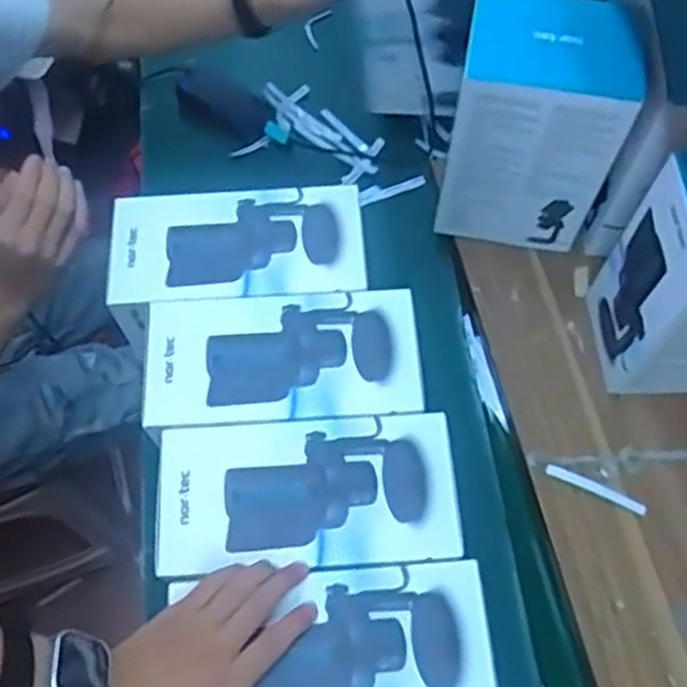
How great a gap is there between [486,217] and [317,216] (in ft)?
0.657

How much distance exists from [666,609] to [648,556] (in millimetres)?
46

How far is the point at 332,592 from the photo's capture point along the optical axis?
559mm

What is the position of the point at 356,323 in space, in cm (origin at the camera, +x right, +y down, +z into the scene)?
(1.1, -1.7, 65.4)

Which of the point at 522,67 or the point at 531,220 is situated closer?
the point at 522,67

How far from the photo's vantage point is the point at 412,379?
0.631 m

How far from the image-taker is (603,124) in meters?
0.642

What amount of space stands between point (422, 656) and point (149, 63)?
31.04 inches

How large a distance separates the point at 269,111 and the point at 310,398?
0.439 meters

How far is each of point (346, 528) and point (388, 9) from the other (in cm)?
51.5

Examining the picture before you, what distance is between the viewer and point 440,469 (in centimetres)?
60.5

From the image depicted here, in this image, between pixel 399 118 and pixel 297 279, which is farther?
pixel 399 118

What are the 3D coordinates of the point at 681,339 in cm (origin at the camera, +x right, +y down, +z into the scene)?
(28.4, -0.4, 64.1)

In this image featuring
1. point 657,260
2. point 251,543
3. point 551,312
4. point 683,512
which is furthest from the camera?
point 551,312

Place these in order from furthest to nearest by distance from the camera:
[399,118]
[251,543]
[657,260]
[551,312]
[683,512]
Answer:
[399,118]
[551,312]
[683,512]
[657,260]
[251,543]

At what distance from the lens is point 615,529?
0.701 metres

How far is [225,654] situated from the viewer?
20.15 inches

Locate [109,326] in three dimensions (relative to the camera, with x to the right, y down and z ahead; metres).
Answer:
(-0.346, -0.025, 1.111)

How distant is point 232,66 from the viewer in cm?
100.4

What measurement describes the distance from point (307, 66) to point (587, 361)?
542 mm

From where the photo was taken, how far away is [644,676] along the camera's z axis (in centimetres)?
63.8

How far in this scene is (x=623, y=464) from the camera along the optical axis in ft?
2.364

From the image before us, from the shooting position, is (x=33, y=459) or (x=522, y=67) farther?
(x=33, y=459)
